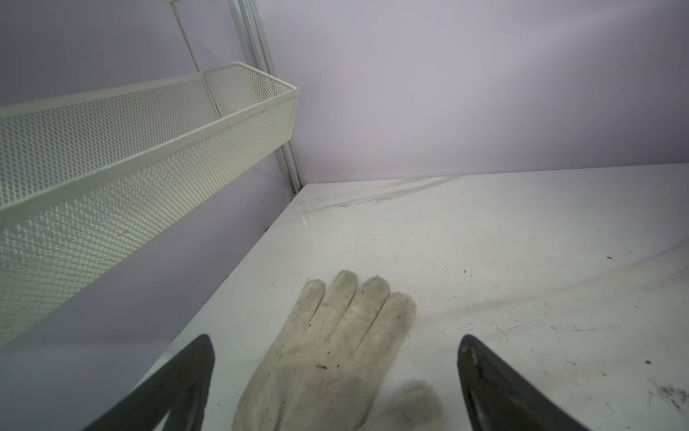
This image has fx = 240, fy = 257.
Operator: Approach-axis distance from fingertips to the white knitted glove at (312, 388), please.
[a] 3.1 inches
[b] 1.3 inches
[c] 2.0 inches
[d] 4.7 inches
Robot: [c]
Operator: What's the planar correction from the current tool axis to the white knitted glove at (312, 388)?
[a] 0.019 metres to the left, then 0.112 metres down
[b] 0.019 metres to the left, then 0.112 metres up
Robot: [a]
